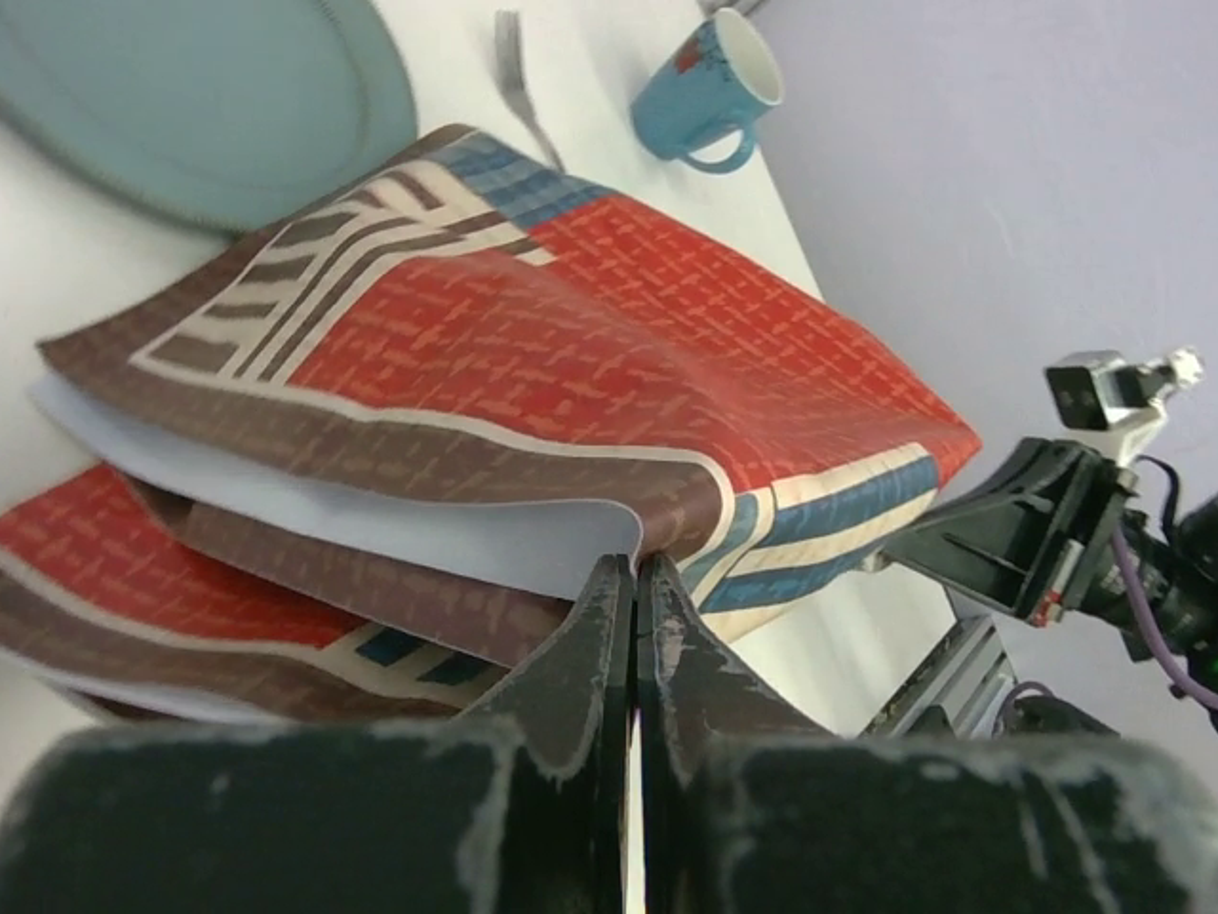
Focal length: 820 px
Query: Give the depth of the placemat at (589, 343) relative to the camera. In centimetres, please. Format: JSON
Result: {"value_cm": 21.5}
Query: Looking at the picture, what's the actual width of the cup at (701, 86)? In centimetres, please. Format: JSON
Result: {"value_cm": 11.8}
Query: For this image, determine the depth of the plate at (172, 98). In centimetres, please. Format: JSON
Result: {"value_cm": 36.2}
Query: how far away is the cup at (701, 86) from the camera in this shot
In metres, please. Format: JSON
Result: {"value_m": 0.611}
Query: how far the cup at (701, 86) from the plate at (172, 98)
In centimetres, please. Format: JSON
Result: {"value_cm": 37.3}
